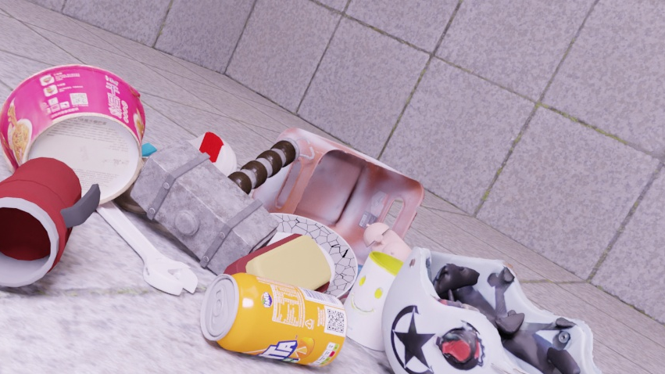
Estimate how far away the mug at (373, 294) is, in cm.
93.8
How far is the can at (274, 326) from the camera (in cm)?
74.4
